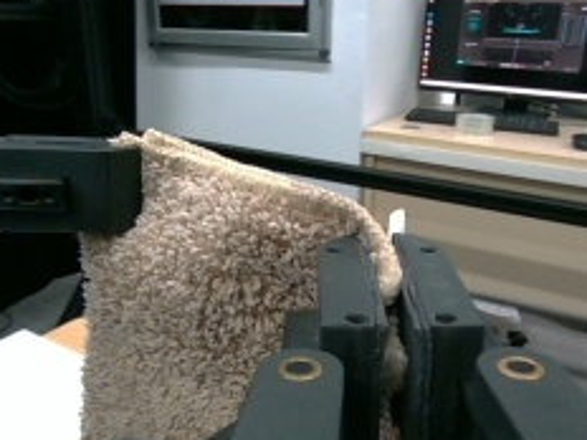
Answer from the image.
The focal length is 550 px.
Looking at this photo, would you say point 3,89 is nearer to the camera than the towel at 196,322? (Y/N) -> N
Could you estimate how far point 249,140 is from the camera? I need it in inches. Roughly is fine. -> 65 inches.
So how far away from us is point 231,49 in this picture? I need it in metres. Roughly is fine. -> The depth is 1.60 metres.
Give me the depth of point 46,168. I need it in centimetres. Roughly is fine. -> Maybe 15 centimetres.
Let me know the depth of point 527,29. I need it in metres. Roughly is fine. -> Roughly 1.56 metres from the viewpoint.
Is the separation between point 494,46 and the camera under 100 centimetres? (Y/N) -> N
